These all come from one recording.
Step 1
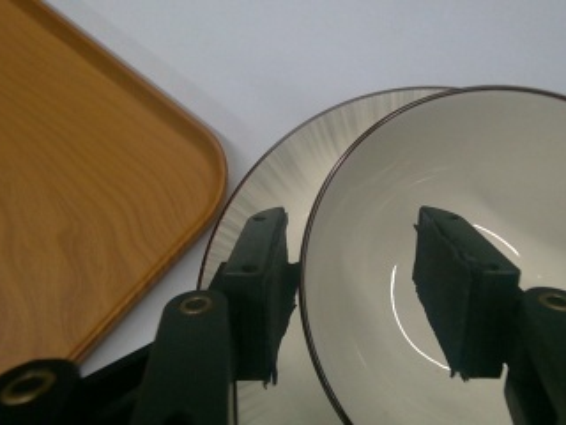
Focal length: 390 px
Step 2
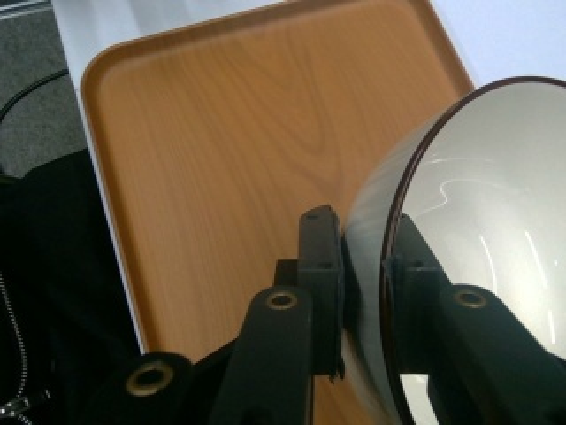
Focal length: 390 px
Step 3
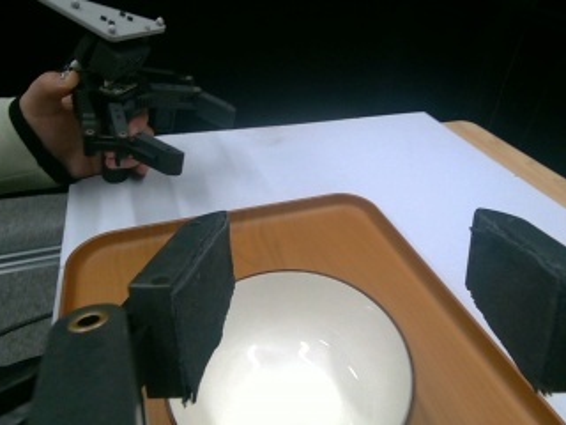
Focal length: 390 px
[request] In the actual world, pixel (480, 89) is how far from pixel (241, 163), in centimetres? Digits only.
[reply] 119.3
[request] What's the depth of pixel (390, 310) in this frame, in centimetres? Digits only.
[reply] 28.3
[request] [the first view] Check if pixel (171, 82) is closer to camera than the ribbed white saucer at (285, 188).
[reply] No.
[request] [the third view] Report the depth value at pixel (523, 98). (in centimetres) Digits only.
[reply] 132.3
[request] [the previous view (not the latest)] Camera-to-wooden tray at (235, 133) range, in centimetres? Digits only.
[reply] 27.8
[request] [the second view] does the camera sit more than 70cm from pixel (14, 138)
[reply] Yes.
